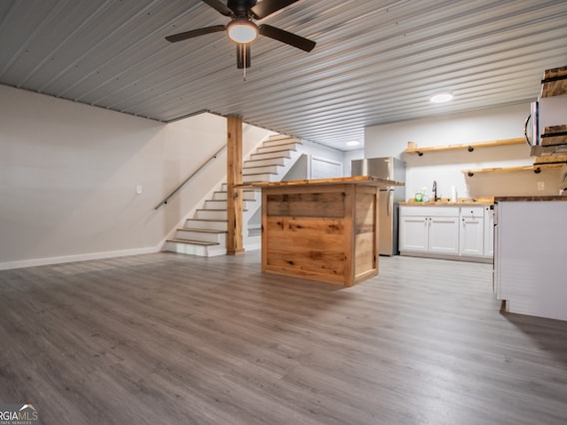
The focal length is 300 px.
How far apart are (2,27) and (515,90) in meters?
5.96

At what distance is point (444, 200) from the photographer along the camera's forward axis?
522 cm

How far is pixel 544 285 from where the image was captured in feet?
7.31

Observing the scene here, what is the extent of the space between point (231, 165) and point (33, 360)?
4226 mm

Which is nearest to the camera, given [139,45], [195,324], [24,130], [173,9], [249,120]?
[195,324]

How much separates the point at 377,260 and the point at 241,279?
165 cm

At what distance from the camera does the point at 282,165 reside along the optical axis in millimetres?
6541

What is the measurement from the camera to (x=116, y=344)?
73.9 inches

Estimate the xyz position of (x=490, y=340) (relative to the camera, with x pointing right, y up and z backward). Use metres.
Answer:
(1.29, -0.80, -1.85)

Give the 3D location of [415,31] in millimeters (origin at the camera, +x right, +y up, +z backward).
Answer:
(1252, 1710, -2826)

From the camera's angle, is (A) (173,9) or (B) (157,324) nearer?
(B) (157,324)

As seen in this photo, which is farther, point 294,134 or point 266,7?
point 294,134

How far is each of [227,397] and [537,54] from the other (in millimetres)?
4303

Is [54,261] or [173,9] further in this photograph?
[54,261]

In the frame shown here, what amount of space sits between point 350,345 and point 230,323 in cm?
87

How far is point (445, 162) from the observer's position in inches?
211

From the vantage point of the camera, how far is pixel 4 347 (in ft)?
6.11

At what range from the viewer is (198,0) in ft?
8.13

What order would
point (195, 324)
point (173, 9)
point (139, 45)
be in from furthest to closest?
point (139, 45) > point (173, 9) > point (195, 324)

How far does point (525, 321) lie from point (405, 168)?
4.01 m

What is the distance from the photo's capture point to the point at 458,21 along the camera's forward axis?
266cm

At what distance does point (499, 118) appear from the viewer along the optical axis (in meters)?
4.83

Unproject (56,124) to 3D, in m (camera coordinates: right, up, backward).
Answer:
(-3.35, 1.31, -4.66)
